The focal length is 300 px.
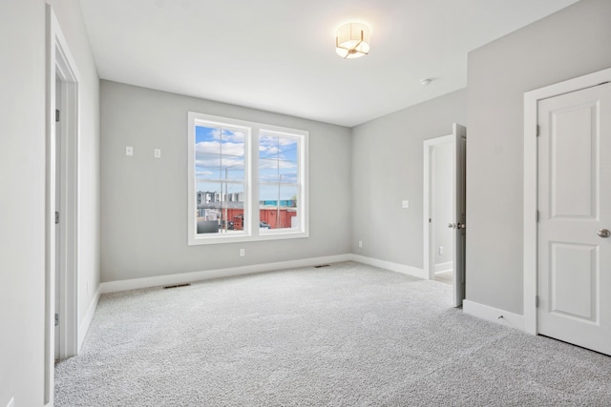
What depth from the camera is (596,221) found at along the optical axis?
7.47 ft

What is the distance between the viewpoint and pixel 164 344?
2.42 m

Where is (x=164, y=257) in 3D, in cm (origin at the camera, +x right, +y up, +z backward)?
(-195, -75, -416)

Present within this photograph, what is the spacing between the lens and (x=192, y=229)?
4336mm

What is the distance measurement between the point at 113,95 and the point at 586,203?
505cm

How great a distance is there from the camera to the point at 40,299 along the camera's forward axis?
58.7 inches

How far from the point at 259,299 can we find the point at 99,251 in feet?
6.85

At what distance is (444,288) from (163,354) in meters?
3.44

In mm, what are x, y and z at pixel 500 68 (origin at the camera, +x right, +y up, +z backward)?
(1851, 1285, -2850)

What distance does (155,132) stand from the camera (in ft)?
13.5

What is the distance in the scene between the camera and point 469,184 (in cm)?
311

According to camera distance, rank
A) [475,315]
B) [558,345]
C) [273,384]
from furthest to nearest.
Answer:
[475,315], [558,345], [273,384]

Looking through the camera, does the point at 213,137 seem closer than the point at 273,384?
No

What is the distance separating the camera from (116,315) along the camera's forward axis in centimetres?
304

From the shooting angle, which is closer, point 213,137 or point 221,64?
point 221,64

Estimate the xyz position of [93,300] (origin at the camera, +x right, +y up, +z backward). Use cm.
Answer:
(-219, -101, -311)

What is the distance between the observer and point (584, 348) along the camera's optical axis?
2.33 meters

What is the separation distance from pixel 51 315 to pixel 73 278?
0.71 metres

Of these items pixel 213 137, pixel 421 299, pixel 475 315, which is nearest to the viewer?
pixel 475 315

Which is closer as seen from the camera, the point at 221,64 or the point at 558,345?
the point at 558,345

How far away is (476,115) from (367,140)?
266cm

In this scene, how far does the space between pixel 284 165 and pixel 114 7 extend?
3312mm

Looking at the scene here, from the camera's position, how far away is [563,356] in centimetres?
223
